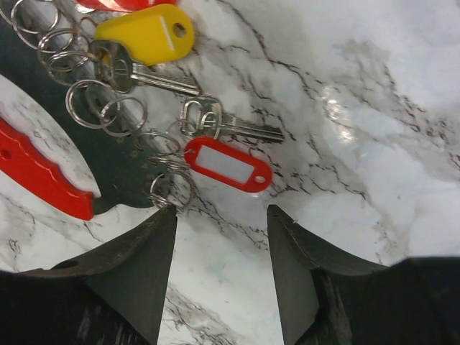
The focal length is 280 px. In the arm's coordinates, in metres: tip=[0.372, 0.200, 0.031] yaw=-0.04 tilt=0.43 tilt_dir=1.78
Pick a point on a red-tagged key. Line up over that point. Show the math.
Red-tagged key: pixel (228, 164)
Going straight down, the gripper lands at: (224, 195)
Error right in the picture ≈ 0.003 m
Error up in the picture ≈ 0.021 m
Picture right, in the arm's axes = (cos(yaw), sin(yaw)) = (cos(-0.04), sin(-0.04)) = (0.999, -0.040)
Picture up, in the arm's axes = (-sin(yaw), cos(yaw)) = (0.040, 0.999)
Move = error right · picture right + error up · picture up = 0.003 · (0.999, -0.040) + 0.021 · (0.040, 0.999) = (0.004, 0.021) m
Goal = tip + move = (0.372, 0.200) + (0.004, 0.021) = (0.376, 0.221) m
Length of the move = √(0.004² + 0.021²) = 0.021 m
Already lined up (within 0.02 m)? 0.021 ≥ 0.02, so no
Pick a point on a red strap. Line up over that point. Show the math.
Red strap: pixel (37, 172)
Going straight down, the gripper lands at: (224, 195)
Error right in the picture ≈ -0.114 m
Error up in the picture ≈ 0.011 m
Picture right, in the arm's axes = (cos(yaw), sin(yaw)) = (cos(-0.04), sin(-0.04)) = (0.999, -0.040)
Picture up, in the arm's axes = (-sin(yaw), cos(yaw)) = (0.040, 0.999)
Move = error right · picture right + error up · picture up = -0.114 · (0.999, -0.040) + 0.011 · (0.040, 0.999) = (-0.113, 0.016) m
Goal = tip + move = (0.372, 0.200) + (-0.113, 0.016) = (0.259, 0.216) m
Length of the move = √((-0.113)² + 0.016²) = 0.114 m
Already lined up (within 0.02 m)? 0.114 ≥ 0.02, so no
